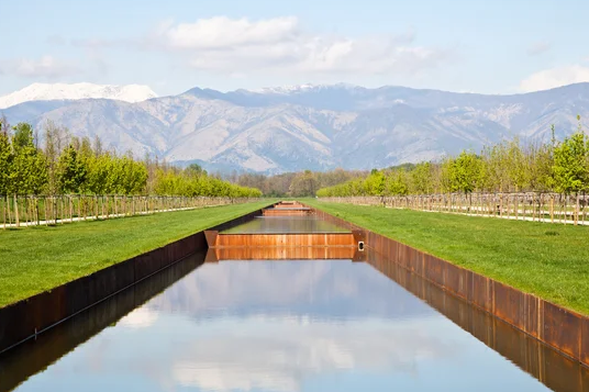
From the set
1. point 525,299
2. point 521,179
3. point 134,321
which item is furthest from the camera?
point 521,179

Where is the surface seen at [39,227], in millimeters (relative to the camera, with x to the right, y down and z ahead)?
(-14285, 1782, 43992)

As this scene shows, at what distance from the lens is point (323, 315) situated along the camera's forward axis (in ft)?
72.1

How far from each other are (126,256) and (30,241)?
24.4 ft

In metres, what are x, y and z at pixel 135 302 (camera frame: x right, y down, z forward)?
(-4.76, 3.20, 23.63)

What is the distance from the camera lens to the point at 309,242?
44.9 meters

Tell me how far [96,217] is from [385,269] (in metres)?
30.9

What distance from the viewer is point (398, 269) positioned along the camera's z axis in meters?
33.3

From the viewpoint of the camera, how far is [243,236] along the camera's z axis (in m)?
44.9

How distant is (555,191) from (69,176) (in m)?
34.0

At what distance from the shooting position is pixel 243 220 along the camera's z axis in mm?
77710

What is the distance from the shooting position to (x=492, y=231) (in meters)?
38.7

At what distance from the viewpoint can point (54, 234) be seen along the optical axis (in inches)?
1493

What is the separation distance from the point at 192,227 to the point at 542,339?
34.5 m

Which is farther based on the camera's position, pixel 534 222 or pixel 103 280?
pixel 534 222

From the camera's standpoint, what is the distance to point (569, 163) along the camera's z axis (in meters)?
45.7

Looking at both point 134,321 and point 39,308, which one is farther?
point 134,321

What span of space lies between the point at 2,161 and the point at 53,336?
2783 centimetres

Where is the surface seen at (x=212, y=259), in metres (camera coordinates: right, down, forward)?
(-4.02, 3.13, 38.72)

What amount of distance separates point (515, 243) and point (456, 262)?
673 centimetres

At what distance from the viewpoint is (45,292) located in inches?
690

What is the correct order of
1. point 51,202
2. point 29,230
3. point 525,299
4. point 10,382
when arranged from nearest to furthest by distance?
point 10,382, point 525,299, point 29,230, point 51,202

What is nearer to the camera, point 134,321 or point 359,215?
point 134,321
